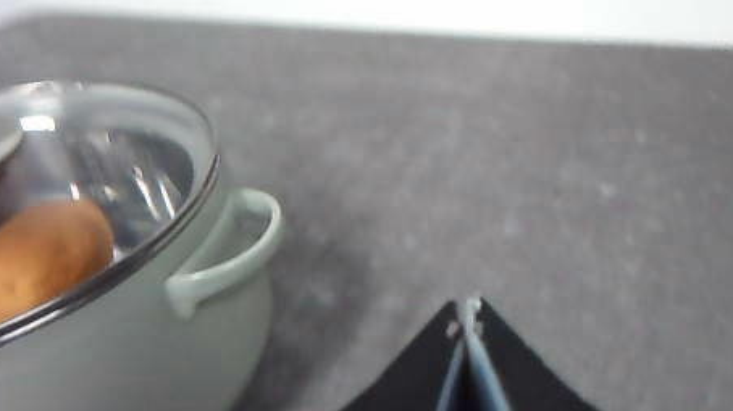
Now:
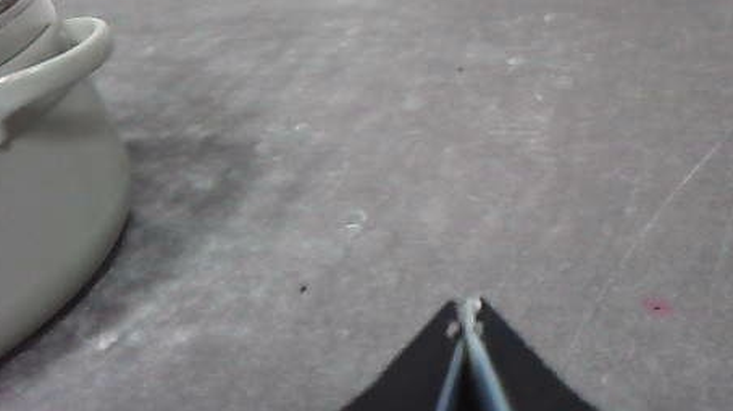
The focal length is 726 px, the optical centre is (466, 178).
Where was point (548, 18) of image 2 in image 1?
[640, 138]
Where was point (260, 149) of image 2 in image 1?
[374, 264]
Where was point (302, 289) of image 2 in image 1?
out of view
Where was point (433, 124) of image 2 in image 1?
[530, 258]
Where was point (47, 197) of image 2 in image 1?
[218, 350]
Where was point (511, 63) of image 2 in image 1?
[603, 192]
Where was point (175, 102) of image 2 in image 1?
[295, 192]
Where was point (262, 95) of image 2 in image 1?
[373, 196]
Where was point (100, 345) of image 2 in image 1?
out of view
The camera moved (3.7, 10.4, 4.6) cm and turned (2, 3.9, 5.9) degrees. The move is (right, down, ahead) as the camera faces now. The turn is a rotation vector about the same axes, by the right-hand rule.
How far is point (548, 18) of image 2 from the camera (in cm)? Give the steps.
Match in image 1: (640, 138)
Lens distortion: small
With the camera's turn undone = (640, 138) rotated by (-2, -3.9, -5.9) degrees = (585, 149)
Parallax in y = 149 - 18 = 131 px
Pixels from centre = 149 - 178 = -29 px
Depth = (focal length · move down - pixels from centre · move ahead) / parallax = (726 · 10.4 - (-29) · 4.6) / 131 = (7550.4 - (-133.4)) / 131 = 7683.8 / 131 = 58.7 cm
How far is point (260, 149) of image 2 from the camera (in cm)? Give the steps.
Match in image 1: (374, 264)
Lens distortion: small
With the camera's turn undone = (374, 264) rotated by (-2, -3.9, -5.9) degrees = (334, 303)
Parallax in y = 303 - 149 = 154 px
Pixels from centre = 303 - 178 = 125 px
Depth = (focal length · move down - pixels from centre · move ahead) / parallax = (726 · 10.4 - 125 · 4.6) / 154 = (7550.4 - 575) / 154 = 6975.4 / 154 = 45.3 cm
